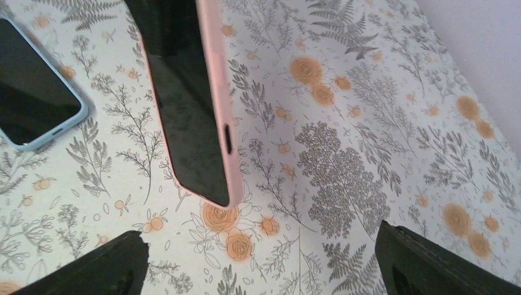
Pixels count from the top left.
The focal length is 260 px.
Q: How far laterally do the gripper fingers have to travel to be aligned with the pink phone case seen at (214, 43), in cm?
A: 2.8 to the left
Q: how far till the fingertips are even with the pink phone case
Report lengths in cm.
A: 7.4
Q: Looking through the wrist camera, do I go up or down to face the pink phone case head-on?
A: up
